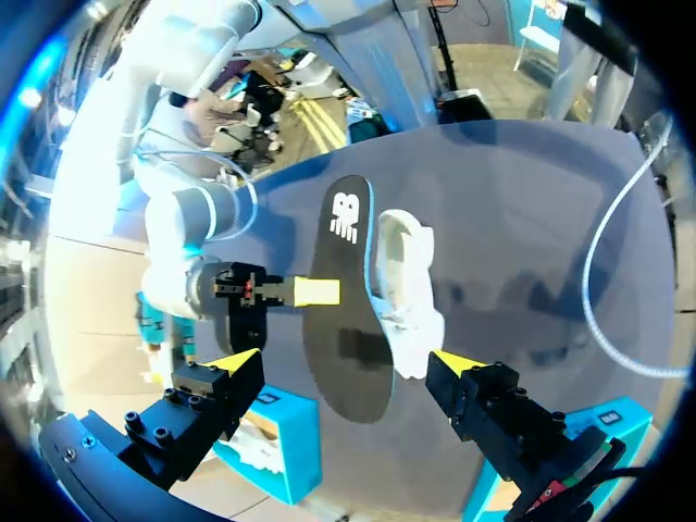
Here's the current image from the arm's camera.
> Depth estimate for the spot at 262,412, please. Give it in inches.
about 15.6 inches
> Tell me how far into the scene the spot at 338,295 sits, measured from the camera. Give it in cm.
about 20.8 centimeters
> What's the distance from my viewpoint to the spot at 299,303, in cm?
about 20.2 centimeters
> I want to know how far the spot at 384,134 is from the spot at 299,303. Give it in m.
about 1.138 meters
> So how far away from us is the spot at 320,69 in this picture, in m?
about 1.391 meters
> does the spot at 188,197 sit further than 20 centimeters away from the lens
yep
